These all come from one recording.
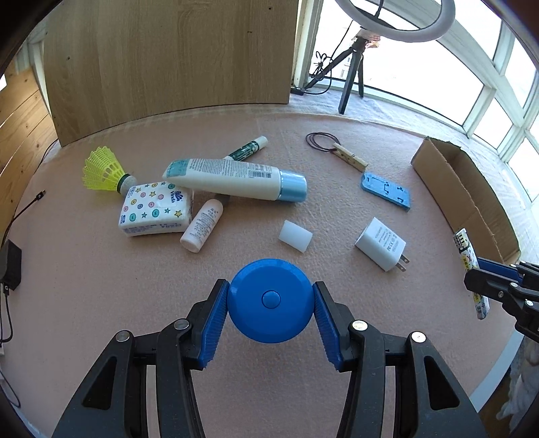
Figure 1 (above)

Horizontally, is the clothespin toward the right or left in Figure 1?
right

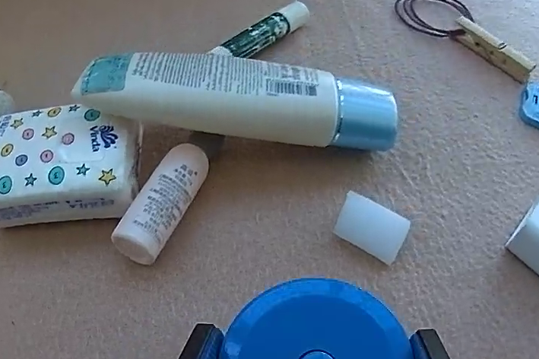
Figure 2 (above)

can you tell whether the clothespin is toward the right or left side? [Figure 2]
right

